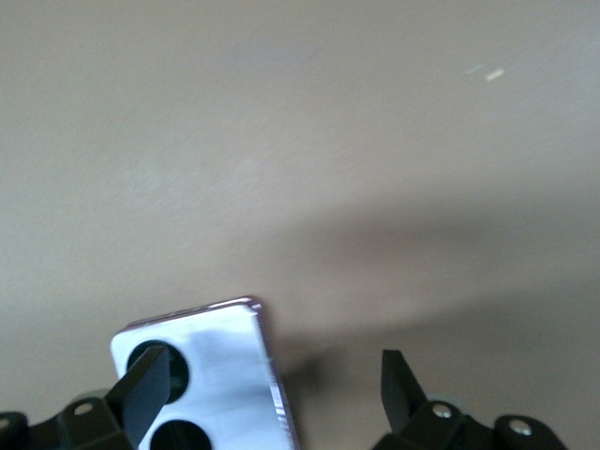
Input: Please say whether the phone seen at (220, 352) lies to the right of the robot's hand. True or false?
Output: false
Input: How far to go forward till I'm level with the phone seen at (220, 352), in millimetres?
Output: ~13 mm
